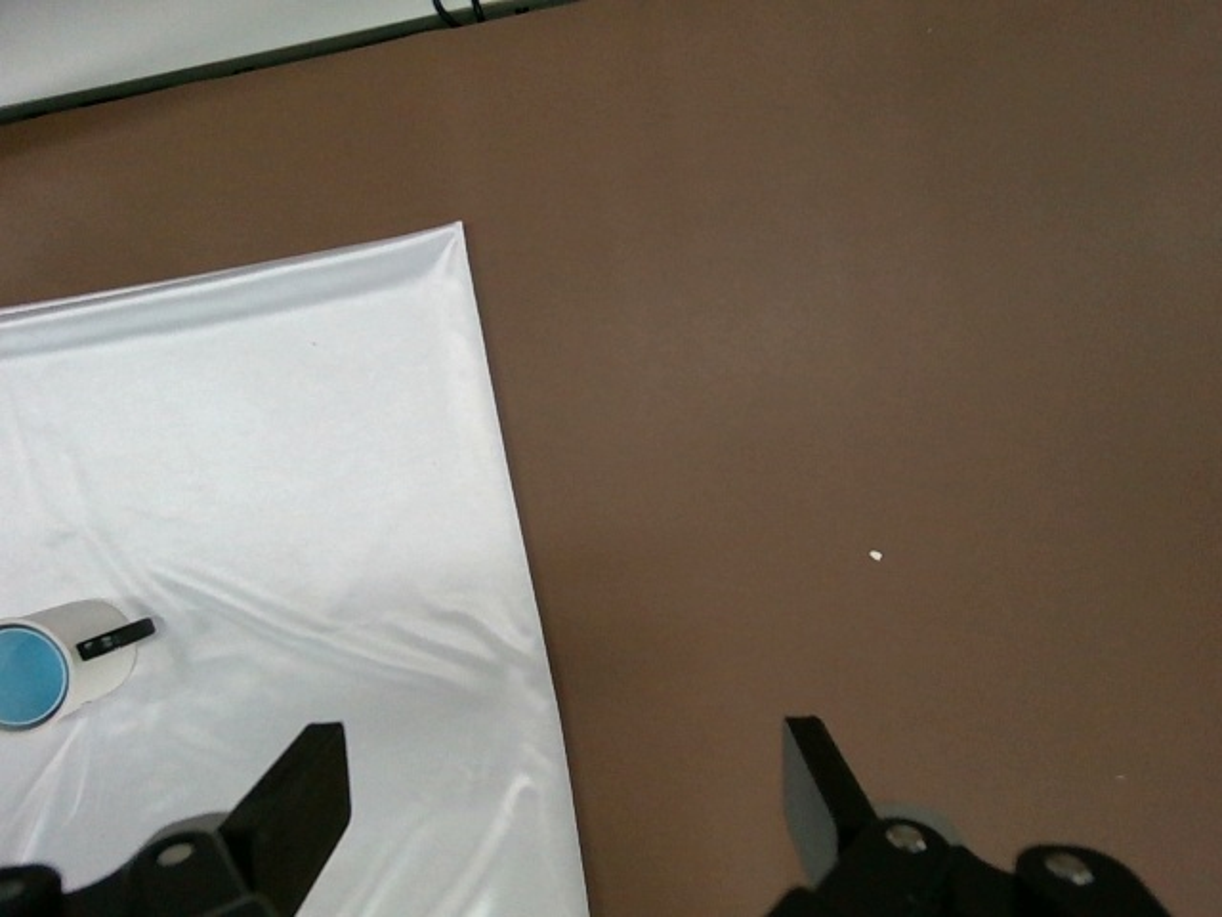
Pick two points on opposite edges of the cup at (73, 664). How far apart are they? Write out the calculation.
Actual size: about 8.5 cm
Endpoints: (59, 605), (83, 704)
Apparent size = sqrt((83 - 59)^2 + (704 - 605)^2) = 102 px
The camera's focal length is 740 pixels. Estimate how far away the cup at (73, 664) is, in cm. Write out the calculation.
Depth = focal length * actual size / apparent size = 740 * 8.5 / 102 = 61.7 cm
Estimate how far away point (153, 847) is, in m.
0.103
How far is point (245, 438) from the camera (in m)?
0.651
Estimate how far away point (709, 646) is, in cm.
65.2
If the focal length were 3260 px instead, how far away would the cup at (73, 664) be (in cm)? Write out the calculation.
Depth = focal length * actual size / apparent size = 3260 * 8.5 / 102 = 271.7 cm
